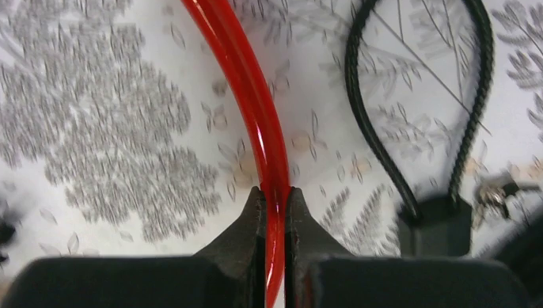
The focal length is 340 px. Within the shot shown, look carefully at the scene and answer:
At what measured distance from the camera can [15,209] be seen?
0.145 meters

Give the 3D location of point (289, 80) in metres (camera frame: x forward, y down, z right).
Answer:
(0.134, -0.029, 0.007)

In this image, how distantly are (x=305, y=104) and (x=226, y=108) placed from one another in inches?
1.25

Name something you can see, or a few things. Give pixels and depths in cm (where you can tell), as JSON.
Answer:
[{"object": "cable", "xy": [234, 69]}, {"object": "black braided loop lock", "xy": [415, 77], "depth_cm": 14.1}]

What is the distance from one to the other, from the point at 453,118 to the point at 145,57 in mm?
133

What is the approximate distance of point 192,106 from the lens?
0.440 ft

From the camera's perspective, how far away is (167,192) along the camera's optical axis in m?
0.151

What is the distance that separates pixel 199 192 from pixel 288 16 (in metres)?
0.082

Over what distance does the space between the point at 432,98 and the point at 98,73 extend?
5.30 inches

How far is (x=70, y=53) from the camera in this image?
0.391ft

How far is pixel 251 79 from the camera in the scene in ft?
0.395

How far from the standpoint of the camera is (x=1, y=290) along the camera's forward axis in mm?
164

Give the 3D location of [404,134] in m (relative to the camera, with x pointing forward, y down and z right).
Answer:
(0.153, -0.009, 0.060)

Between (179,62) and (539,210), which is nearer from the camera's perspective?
(179,62)

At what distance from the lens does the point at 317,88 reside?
0.451 feet

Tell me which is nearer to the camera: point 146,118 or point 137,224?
point 146,118

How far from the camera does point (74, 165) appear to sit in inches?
5.48
